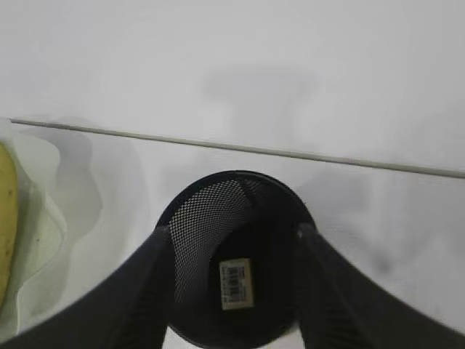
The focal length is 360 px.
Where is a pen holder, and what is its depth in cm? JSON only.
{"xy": [218, 210], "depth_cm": 22.1}
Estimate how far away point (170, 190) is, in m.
0.304
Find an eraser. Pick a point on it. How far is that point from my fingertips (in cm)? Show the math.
Where the fingertips would meet: pixel (230, 235), depth ≈ 12.1 cm
Eraser: pixel (237, 283), depth ≈ 24.9 cm
Ahead = object depth - fingertip depth = 24.9 - 12.1 = 12.8 cm
Right of the fingertips ≈ 0.3 cm
Down from the fingertips ≈ 6.0 cm
Total distance = √(ahead² + right² + down²) = √(12.8² + 0.3² + 6.0²) = 14.1 cm
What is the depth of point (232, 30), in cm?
35.8
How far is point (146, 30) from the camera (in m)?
0.390
